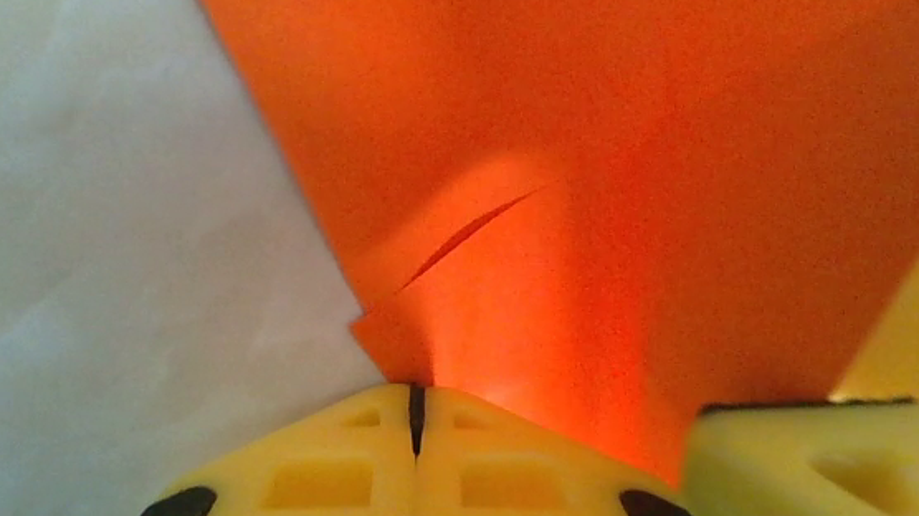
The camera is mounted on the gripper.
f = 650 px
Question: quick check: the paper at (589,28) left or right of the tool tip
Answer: right

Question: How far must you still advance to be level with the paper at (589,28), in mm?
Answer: 10 millimetres

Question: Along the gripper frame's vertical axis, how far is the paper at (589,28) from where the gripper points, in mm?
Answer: 54 millimetres up

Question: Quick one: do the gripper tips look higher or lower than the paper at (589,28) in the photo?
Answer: lower

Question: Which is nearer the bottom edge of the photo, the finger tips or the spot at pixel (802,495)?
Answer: the spot at pixel (802,495)

